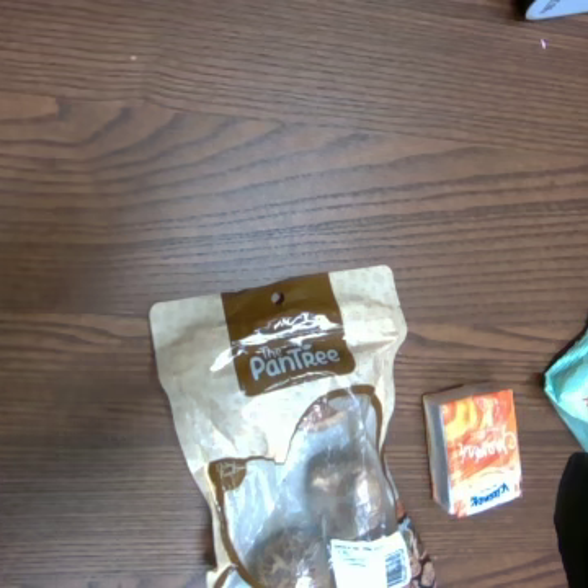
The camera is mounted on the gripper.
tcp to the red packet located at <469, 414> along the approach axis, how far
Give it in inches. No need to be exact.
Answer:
The red packet located at <469, 414> is 8 in ahead.
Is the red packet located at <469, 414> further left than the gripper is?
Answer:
No.
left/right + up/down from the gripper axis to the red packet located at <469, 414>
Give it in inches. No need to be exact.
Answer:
The sideways and vertical offset from the gripper's axis to the red packet located at <469, 414> is 5 in to the right and 6 in down.
